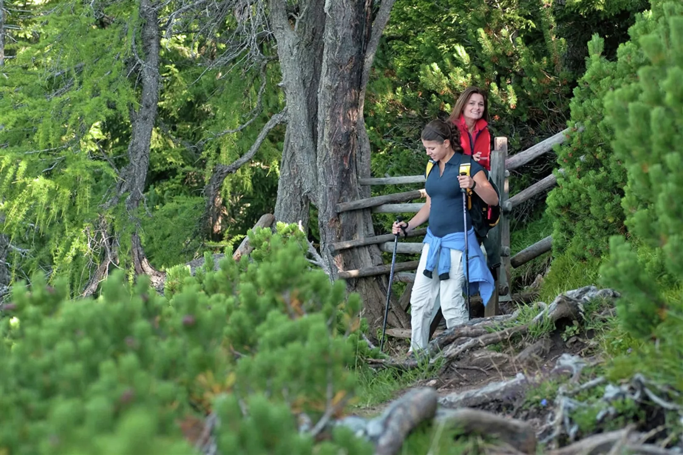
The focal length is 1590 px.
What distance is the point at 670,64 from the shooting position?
6867 mm

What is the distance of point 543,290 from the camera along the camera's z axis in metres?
13.4

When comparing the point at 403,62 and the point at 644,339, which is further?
the point at 403,62

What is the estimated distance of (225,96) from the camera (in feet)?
66.5

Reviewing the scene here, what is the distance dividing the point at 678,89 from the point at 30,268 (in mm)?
14002

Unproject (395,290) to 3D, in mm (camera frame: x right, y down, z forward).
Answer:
(626, 730, 18547)

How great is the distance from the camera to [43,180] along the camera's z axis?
15.6 m

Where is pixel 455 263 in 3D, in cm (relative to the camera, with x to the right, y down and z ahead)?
(85, 27, 1189)

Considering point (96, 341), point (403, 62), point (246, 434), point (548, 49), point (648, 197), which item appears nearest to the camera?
point (246, 434)

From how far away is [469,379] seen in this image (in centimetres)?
1017

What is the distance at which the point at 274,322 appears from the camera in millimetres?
5887

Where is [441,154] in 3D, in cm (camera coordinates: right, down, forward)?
(74, -54, 1178)

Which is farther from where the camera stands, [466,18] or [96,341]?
[466,18]

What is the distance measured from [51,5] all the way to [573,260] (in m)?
11.9

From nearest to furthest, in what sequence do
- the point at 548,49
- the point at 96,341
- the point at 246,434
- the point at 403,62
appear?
the point at 246,434 < the point at 96,341 < the point at 548,49 < the point at 403,62

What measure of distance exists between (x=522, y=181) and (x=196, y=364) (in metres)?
13.4

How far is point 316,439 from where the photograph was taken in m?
5.31

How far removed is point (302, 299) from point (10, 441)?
8.43 feet

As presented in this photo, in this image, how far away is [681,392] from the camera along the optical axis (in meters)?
6.45

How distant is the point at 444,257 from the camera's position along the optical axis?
11891 millimetres

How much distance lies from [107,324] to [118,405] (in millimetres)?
1036

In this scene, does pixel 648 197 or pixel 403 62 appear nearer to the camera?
pixel 648 197

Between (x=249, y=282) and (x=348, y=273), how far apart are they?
7.26 meters
